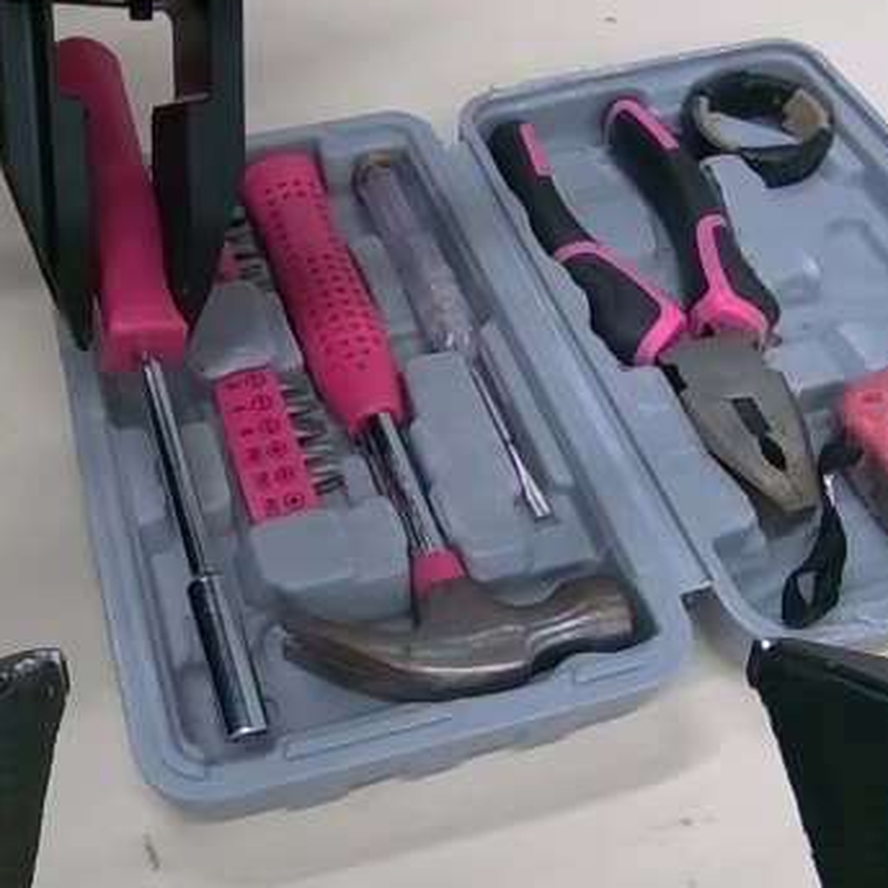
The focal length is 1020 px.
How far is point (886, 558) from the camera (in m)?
0.24
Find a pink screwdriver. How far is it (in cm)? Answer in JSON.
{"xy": [143, 331], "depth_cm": 22.1}
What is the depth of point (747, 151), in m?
0.30
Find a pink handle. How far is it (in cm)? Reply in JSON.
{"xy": [339, 331], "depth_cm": 26.5}
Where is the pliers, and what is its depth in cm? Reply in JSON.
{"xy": [747, 416], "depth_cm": 25.1}
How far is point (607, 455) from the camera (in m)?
0.24
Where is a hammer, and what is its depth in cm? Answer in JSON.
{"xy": [476, 644], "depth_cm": 21.9}
